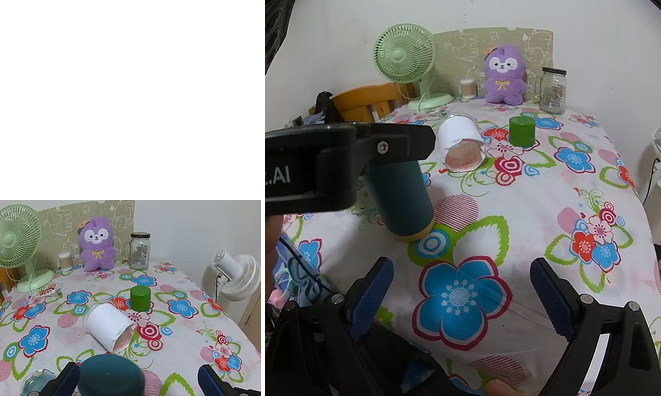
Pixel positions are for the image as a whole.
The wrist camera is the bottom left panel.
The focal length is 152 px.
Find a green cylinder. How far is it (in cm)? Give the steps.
Position in the image: (140, 298)
Edges: (140, 285), (140, 312)
Apparent span = 312 - 285 = 27 px
Actual span ≈ 6.5 cm
Depth = focal length * actual span / apparent span = 152 * 6.5 / 27 = 36.6 cm
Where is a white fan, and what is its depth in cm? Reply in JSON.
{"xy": [237, 277], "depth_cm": 63.5}
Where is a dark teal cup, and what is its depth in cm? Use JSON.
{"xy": [111, 393], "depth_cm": 11.0}
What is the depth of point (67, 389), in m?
0.088
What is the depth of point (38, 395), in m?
0.067
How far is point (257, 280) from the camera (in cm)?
55.0
